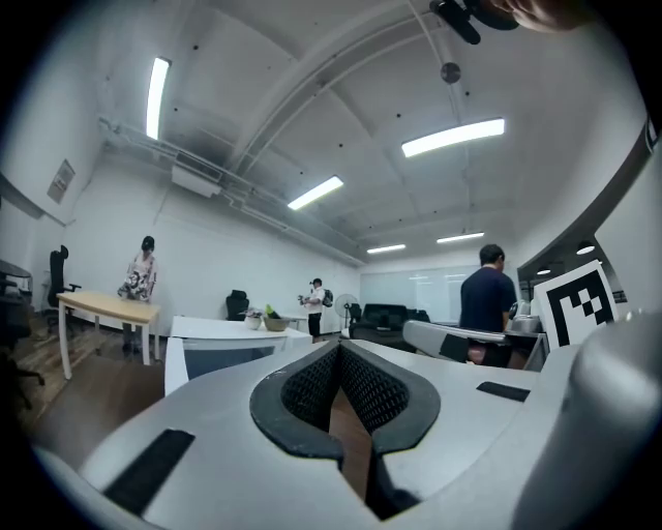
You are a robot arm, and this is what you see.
Between the spot at (275,236) and the spot at (257,302), which is further from where the shot was taken? Format: JSON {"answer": "spot at (275,236)"}
how far away is the spot at (275,236) from the spot at (213,249)
Measure in feet. A rough figure will do. Format: JSON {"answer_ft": 5}
depth of the spot at (220,296)
Measure in feet. A rough figure will do. Format: JSON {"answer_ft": 9}
Which is closest to the camera between the spot at (325,299) and the spot at (435,138)? Format: JSON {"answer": "spot at (435,138)"}
What distance is the spot at (213,249) from the camera at in feet? A rough figure will do. Format: JSON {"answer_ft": 9}
I'm checking: the spot at (389,151) further than 20 feet from the camera? Format: JSON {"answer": false}
